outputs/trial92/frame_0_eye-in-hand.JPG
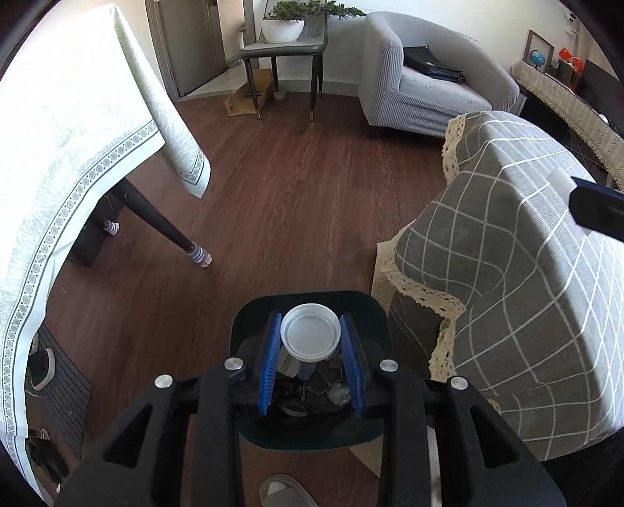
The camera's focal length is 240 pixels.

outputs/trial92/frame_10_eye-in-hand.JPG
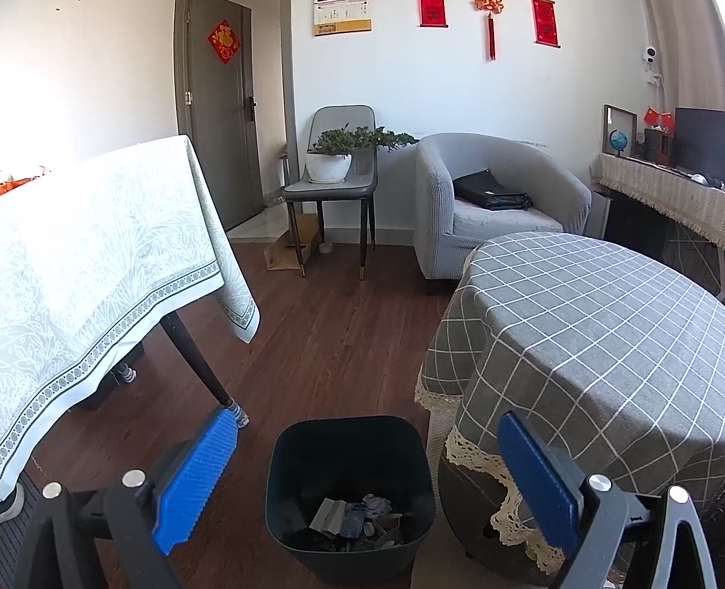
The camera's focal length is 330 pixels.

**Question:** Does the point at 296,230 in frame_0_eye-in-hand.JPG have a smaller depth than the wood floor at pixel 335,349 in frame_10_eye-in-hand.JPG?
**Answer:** Yes

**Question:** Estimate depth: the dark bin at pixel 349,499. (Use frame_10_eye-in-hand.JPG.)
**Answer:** About 59.3 cm

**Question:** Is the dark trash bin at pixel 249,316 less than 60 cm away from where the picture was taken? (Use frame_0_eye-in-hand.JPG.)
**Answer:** Yes

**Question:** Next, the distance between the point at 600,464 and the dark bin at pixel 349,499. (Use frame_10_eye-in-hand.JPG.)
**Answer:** About 55.4 cm

